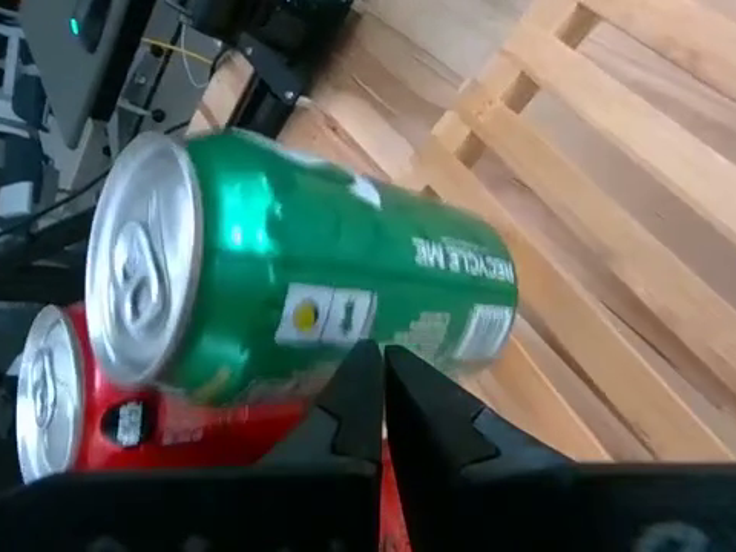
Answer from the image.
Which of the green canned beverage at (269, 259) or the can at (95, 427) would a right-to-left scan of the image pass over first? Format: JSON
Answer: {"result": "the green canned beverage"}
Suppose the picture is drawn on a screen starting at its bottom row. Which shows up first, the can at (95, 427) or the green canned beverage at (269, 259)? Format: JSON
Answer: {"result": "the can"}
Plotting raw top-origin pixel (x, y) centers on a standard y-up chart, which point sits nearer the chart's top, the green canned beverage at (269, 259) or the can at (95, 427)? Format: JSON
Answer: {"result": "the can"}
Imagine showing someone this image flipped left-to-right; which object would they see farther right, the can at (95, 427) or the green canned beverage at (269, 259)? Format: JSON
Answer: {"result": "the can"}
